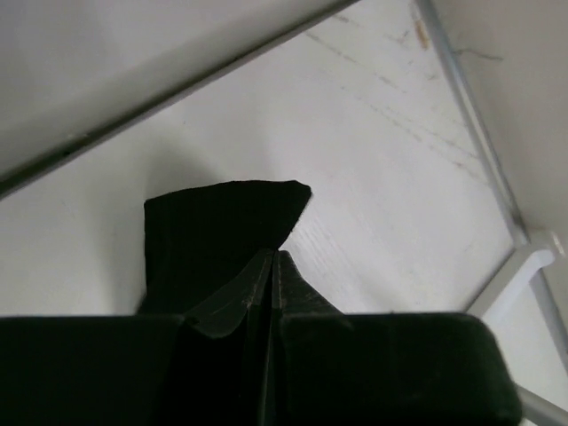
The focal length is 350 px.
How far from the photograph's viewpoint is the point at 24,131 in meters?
0.26

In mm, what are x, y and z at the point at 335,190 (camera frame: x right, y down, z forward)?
(48, -27, 338)

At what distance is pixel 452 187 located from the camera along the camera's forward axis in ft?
1.28

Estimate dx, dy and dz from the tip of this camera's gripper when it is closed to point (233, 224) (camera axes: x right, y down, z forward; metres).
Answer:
(-0.038, -0.010, 0.143)

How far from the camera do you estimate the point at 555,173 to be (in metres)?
0.37

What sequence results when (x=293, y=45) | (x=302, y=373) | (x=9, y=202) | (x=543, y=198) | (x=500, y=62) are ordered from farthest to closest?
(x=543, y=198) > (x=500, y=62) > (x=293, y=45) > (x=9, y=202) > (x=302, y=373)

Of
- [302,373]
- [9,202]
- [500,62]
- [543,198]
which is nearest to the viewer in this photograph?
[302,373]

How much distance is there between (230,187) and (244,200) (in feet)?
0.05

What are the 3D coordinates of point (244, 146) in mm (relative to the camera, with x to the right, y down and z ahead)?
(-37, -62, 303)

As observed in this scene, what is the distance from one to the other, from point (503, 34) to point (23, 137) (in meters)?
0.43

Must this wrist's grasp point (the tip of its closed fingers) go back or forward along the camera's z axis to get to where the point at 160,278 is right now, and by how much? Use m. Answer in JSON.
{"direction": "forward", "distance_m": 0.132}

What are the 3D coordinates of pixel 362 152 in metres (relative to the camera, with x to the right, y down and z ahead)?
(0.076, -0.065, 0.345)

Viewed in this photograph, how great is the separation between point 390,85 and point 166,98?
21.8 centimetres

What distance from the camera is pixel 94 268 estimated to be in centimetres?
27.0

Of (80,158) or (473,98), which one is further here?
(473,98)

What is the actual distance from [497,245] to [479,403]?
465mm

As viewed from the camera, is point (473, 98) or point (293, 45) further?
point (473, 98)

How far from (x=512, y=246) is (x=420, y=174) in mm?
176

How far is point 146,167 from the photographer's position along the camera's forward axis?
0.28 meters

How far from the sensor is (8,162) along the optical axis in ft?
0.89

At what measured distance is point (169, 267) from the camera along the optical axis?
281mm

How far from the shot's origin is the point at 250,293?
9.3cm

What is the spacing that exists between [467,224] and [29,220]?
428 mm

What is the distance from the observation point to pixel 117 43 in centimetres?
26.4

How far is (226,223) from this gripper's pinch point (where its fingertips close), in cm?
14.9

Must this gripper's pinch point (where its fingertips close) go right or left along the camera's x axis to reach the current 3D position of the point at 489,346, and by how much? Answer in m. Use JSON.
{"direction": "right", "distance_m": 0.025}
